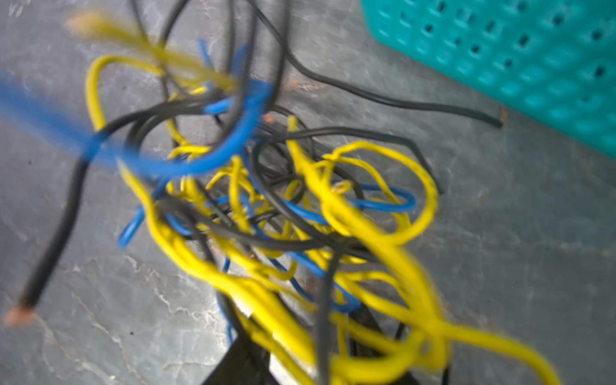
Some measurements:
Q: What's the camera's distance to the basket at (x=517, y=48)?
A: Its depth is about 7 centimeters.
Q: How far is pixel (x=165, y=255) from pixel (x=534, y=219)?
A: It comes to 20 centimeters.
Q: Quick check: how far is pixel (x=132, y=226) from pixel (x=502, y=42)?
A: approx 21 centimeters
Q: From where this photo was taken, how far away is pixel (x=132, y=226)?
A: Close to 14 centimeters.
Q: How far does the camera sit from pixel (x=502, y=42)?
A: Looks like 7 centimeters.
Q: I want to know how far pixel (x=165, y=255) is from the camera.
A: 14 centimeters from the camera.
